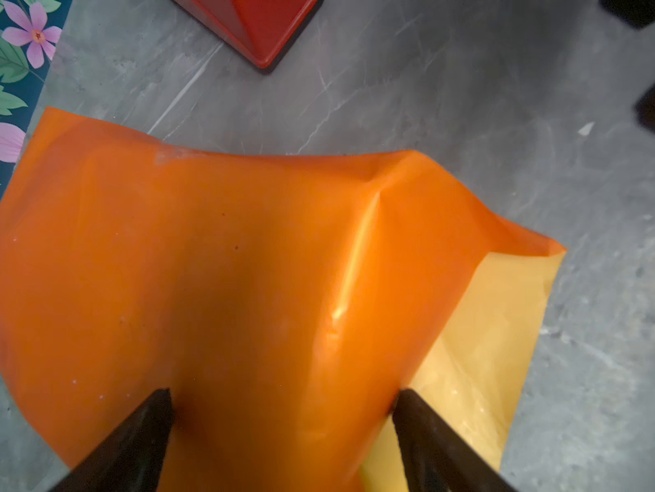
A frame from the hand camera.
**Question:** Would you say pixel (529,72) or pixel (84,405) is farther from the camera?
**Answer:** pixel (529,72)

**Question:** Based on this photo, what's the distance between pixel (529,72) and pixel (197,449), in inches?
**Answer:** 8.0

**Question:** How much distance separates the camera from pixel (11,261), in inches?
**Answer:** 4.4

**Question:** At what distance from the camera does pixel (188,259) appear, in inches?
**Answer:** 3.6

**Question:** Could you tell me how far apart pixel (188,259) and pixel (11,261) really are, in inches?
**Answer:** 4.1

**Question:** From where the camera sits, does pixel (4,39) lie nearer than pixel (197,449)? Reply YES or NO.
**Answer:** NO.

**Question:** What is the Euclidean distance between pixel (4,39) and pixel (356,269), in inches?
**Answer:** 18.4

